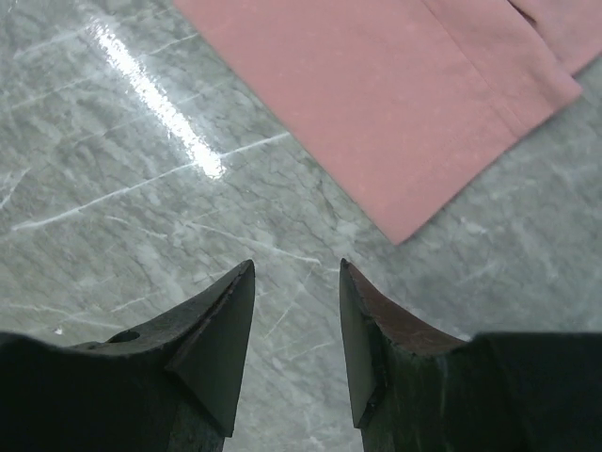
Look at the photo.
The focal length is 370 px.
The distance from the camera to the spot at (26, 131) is 0.252 meters.
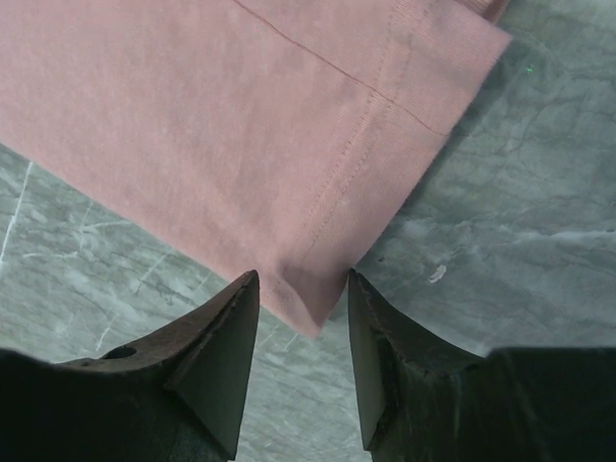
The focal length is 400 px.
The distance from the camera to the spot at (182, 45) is 0.131 meters.
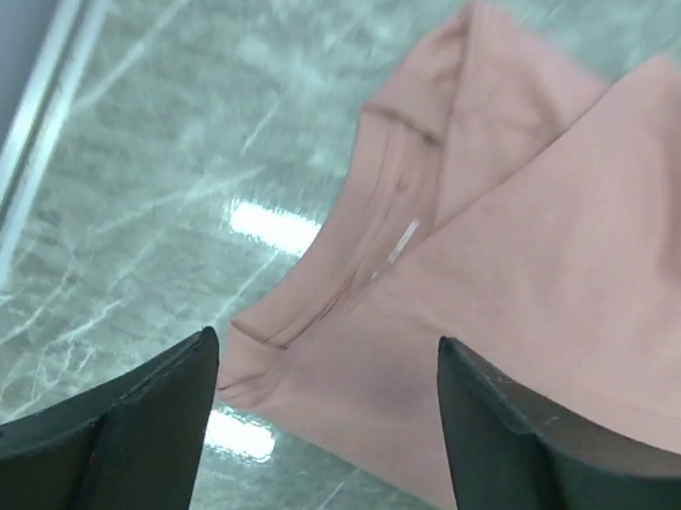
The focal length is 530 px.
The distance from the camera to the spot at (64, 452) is 0.070 meters.
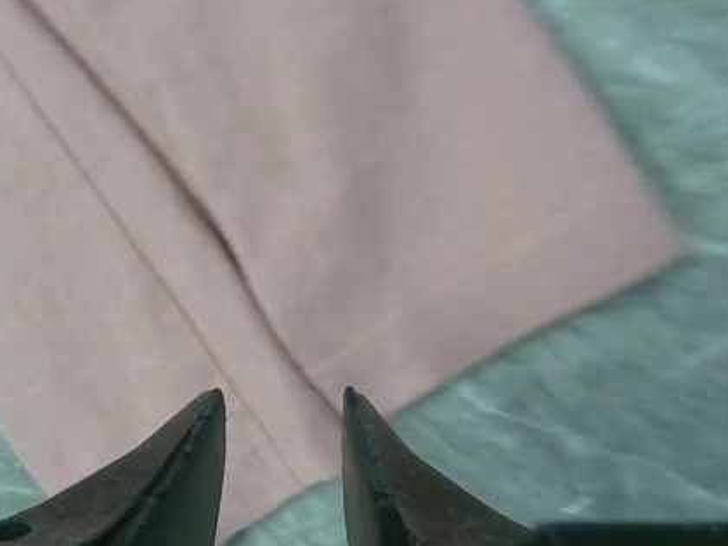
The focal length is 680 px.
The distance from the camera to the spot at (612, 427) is 0.205 meters.
